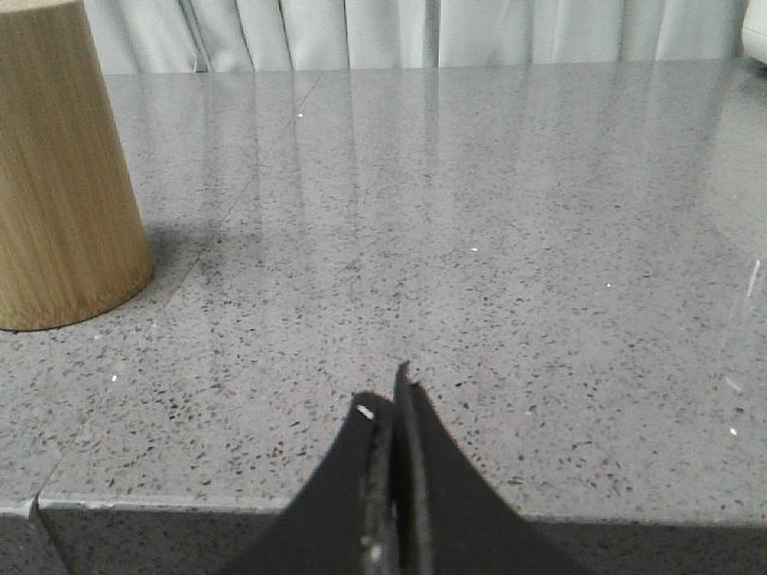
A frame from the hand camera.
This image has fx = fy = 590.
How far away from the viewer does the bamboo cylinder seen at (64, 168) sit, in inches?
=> 9.4 inches
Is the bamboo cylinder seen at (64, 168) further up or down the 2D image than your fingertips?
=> Up
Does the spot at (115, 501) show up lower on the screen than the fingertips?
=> Yes
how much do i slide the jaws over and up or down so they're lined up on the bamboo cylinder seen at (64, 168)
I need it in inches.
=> Left 5.2 inches and up 1.0 inches
